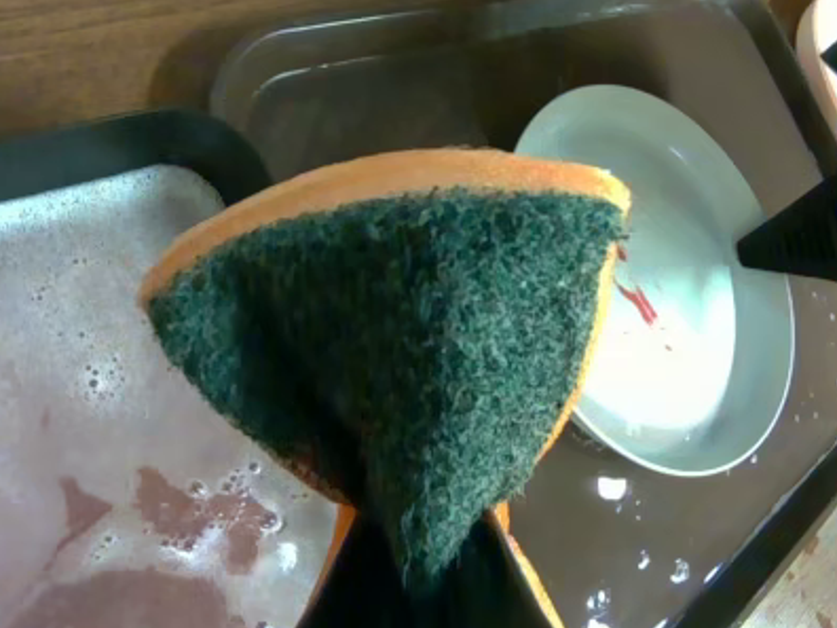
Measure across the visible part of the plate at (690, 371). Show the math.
Physical span: about 19.1 cm
Edge pixels: (623, 87), (709, 473)
Span in pixels = sqrt((709 - 623)^2 + (473 - 87)^2) = 395 px
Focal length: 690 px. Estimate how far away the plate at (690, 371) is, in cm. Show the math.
Distance = focal length * physical span / span in pixels = 690 * 19.1 / 395 = 33.4 cm
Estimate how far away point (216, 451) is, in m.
0.205
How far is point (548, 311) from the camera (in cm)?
7.6
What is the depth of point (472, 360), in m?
0.073
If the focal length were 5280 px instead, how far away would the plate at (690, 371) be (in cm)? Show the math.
Distance = focal length * physical span / span in pixels = 5280 * 19.1 / 395 = 255.3 cm
